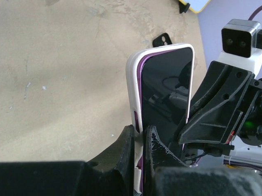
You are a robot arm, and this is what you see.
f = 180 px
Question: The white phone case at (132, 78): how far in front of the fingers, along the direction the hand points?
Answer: 0.9 cm

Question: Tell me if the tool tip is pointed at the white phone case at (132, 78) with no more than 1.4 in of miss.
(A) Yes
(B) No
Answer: (B)

